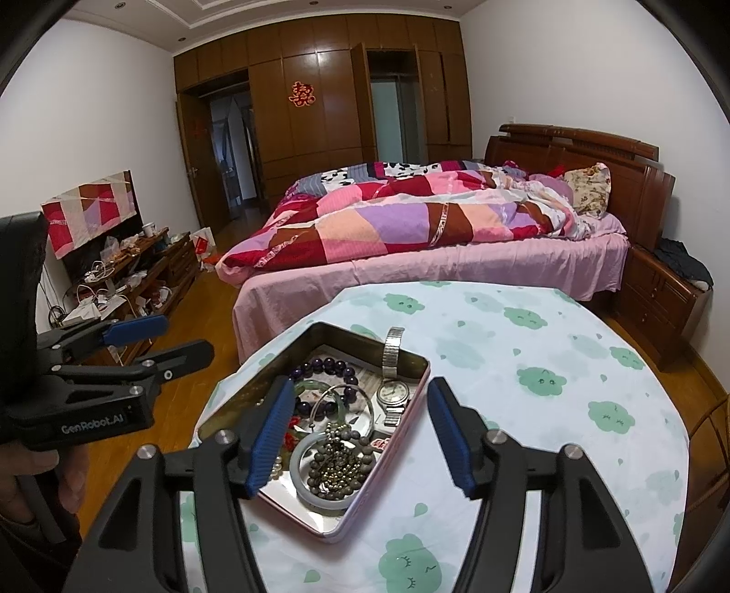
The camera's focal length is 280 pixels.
Of the silver watch located at (393, 392) and the cluttered TV bench located at (128, 274), the one in front from the camera's view is the silver watch.
The image puts the point at (325, 168) at a depth of 116 in.
The estimated depth of the point at (347, 349) from the camera is 13 in.
The estimated distance from the silver watch located at (393, 392) to the cluttered TV bench located at (128, 274) is 74 in.
Along the camera's viewing axis, the point at (568, 212) is 38 in out.
The offset in depth of the point at (202, 254) relative to the point at (532, 429) is 91 in.
